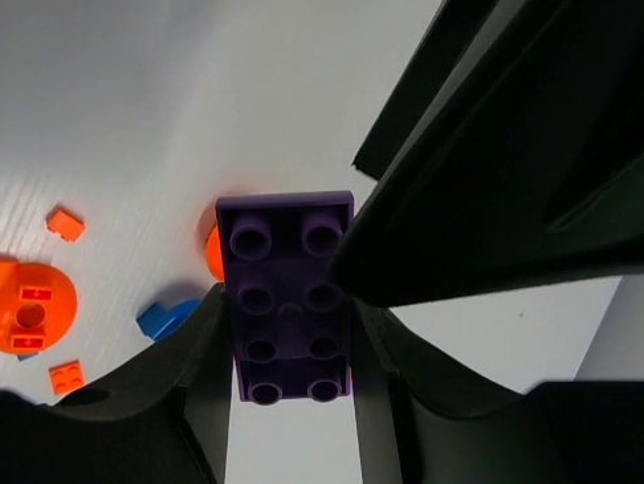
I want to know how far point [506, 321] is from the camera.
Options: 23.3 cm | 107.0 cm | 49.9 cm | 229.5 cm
49.9 cm
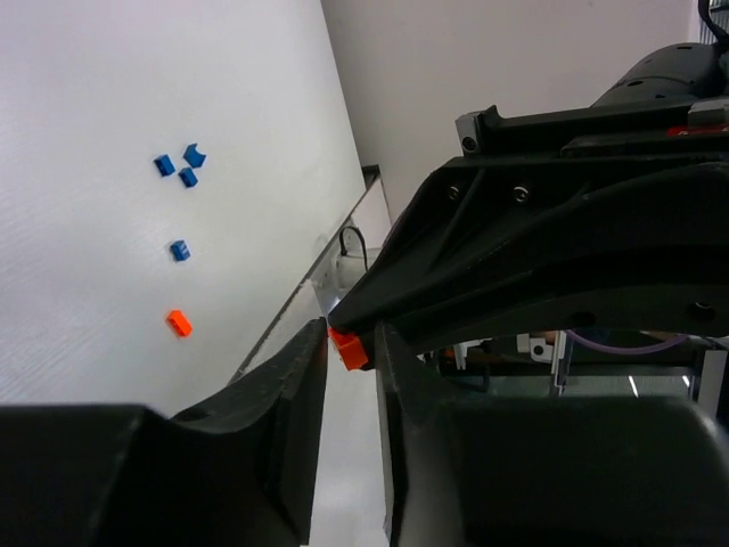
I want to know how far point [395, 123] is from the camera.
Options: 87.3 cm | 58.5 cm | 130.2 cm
87.3 cm
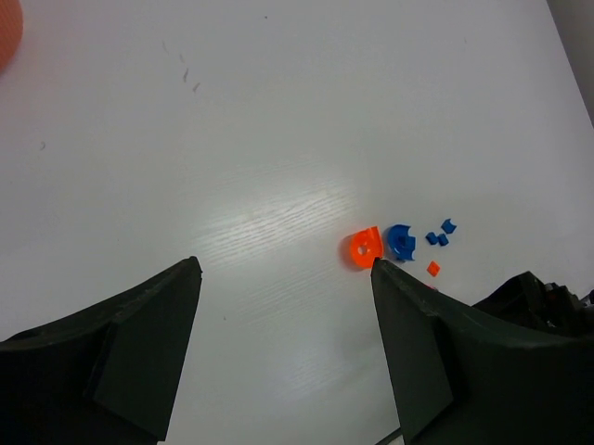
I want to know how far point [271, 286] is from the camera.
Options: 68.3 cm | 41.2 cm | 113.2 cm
41.2 cm
